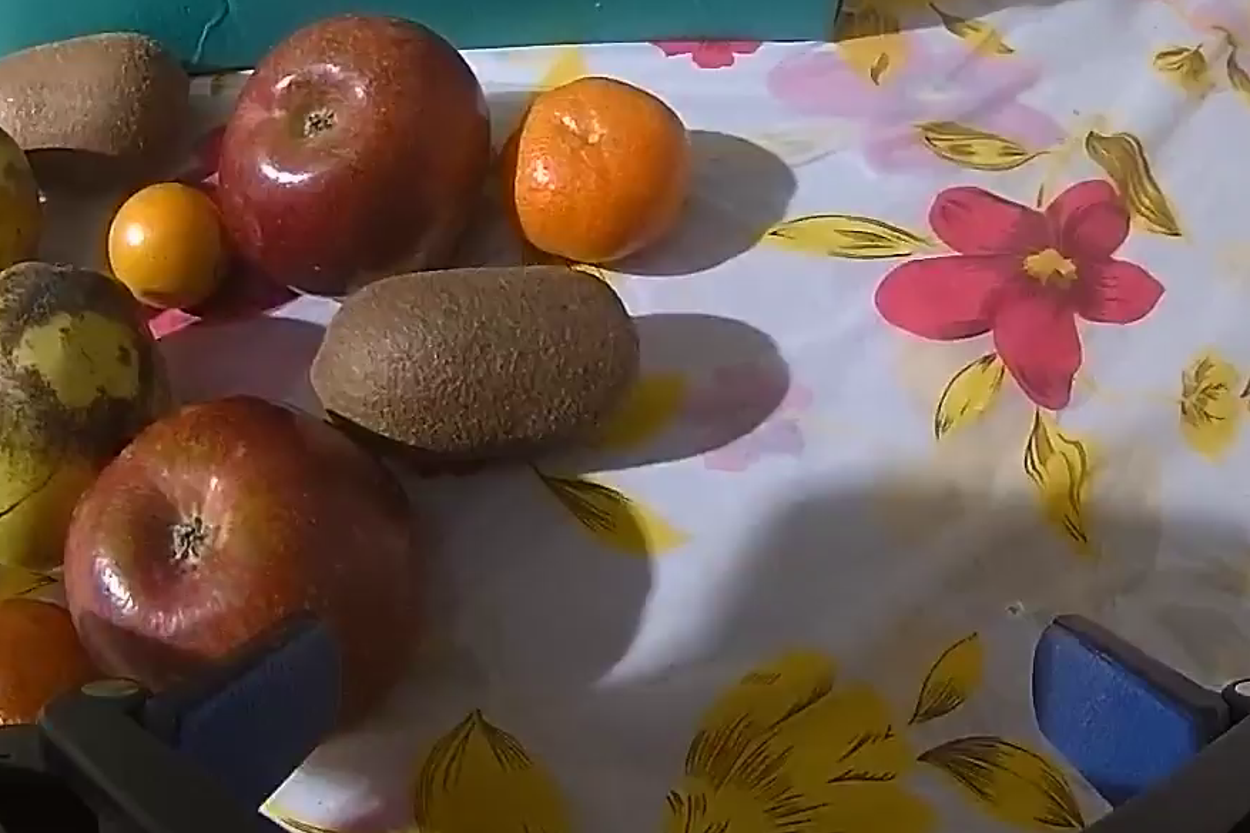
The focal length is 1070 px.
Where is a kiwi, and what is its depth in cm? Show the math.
Position in the image: (442, 363)
Opposite edges: (311, 374), (638, 355)
Size in the image = √((638 - 311)² + (374 - 355)²) = 328 px
True size ≈ 6.7 cm
Depth = focal length · true size / size in the image = 1070 · 6.7 / 328 = 21.9 cm
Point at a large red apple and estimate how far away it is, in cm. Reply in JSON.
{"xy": [355, 137], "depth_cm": 22.2}
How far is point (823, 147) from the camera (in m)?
0.290
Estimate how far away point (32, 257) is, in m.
0.230
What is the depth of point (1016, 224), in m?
0.282
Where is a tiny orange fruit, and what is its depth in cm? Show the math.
Position in the image: (600, 156)
Opposite edges: (509, 169), (687, 169)
Size in the image = 687 - 509 = 178 px
True size ≈ 4.2 cm
Depth = focal length · true size / size in the image = 1070 · 4.2 / 178 = 25.2 cm
